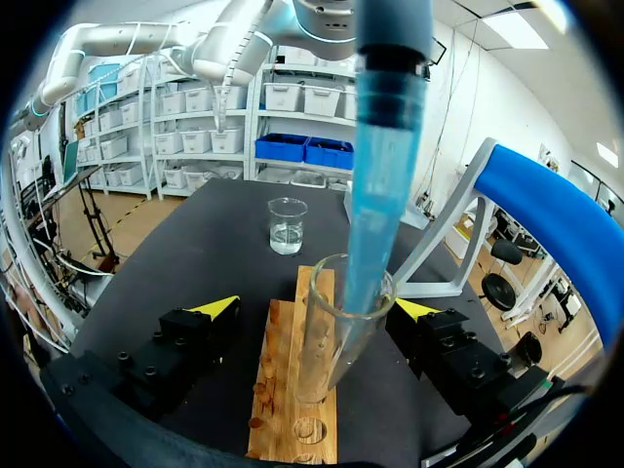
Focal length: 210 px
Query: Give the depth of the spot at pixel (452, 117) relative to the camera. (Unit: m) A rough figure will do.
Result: 1.83 m.
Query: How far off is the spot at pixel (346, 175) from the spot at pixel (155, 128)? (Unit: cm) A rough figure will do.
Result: 229 cm.
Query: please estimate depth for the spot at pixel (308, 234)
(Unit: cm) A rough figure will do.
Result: 42 cm.
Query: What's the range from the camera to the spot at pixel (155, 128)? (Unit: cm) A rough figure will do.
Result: 157 cm.
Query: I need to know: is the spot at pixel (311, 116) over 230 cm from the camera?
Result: No.
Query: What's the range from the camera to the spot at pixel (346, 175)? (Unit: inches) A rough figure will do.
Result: 86 in.
